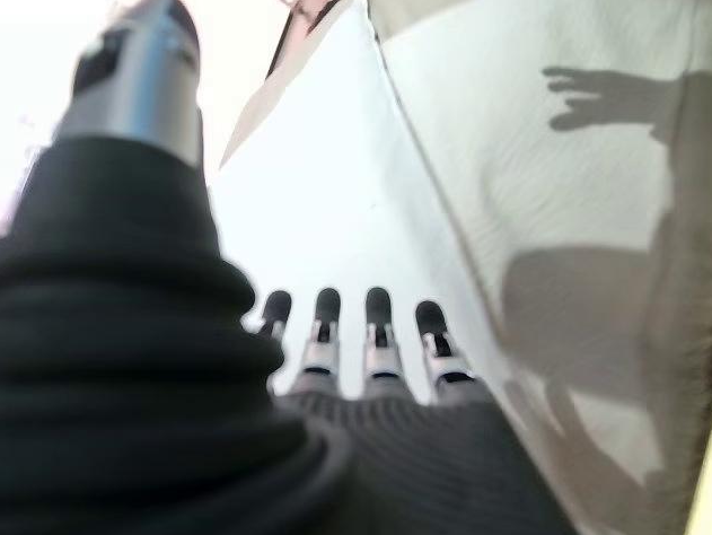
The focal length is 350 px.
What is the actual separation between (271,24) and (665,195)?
4004 mm

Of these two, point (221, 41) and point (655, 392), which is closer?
point (655, 392)

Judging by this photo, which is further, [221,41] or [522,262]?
[221,41]

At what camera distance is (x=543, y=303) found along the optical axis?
359 millimetres

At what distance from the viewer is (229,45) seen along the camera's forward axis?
3176 mm

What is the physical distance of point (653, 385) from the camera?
34.4cm

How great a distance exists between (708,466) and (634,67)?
38.8 centimetres

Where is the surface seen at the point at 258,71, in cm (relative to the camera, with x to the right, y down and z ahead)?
(-96.5, -193.5, 337.9)

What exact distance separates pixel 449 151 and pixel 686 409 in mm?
325

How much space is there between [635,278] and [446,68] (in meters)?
0.320

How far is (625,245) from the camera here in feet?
1.212

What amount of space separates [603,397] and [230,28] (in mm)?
3919

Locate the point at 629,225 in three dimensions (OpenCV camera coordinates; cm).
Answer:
(26.4, -4.3, 37.2)

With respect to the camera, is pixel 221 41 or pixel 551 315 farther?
pixel 221 41

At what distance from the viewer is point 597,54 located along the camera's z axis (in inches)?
15.85

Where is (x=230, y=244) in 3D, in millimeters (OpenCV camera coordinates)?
(-241, -45, 662)

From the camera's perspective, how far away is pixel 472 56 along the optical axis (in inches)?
17.48

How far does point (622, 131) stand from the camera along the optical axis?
1.267 feet

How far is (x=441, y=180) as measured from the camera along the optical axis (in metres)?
0.416

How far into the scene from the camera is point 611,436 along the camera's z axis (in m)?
0.333
